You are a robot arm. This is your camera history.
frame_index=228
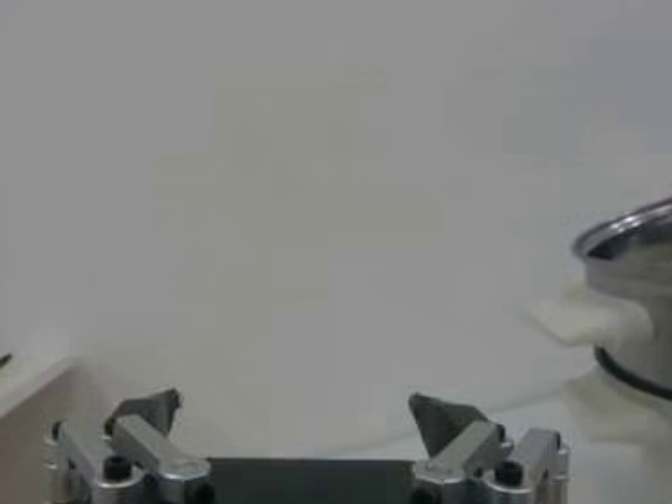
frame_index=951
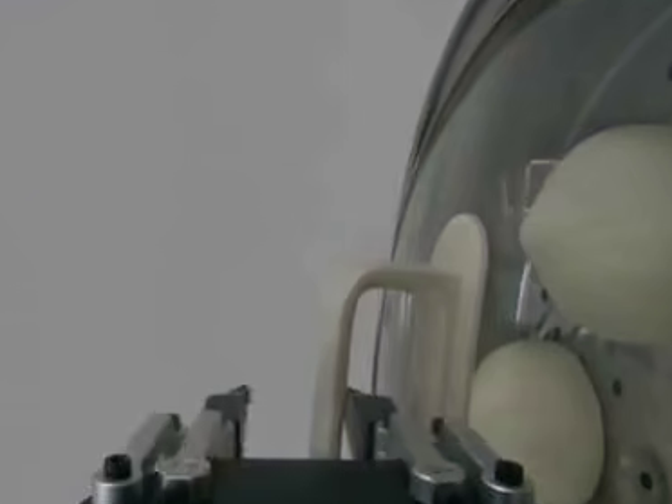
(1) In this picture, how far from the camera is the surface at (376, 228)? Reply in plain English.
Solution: From the lens, the surface at (376, 228) is about 53.3 cm away.
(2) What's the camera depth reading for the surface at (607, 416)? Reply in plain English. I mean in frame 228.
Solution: From the look of it, the surface at (607, 416) is 36.8 cm from the camera.
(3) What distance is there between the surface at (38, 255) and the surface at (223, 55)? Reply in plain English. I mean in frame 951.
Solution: The Euclidean distance from the surface at (38, 255) to the surface at (223, 55) measures 23.6 cm.
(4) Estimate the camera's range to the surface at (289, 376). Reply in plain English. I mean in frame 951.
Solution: The scene depth at the surface at (289, 376) is 51.5 cm.
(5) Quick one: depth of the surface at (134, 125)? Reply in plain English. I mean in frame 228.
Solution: The surface at (134, 125) has a depth from the camera of 68.3 cm.
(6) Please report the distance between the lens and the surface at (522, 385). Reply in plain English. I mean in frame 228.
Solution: Relative to the camera, the surface at (522, 385) sits at a depth of 70.8 cm.
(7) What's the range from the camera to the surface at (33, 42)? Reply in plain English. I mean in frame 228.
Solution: The surface at (33, 42) appears at a camera distance of 67.5 cm.
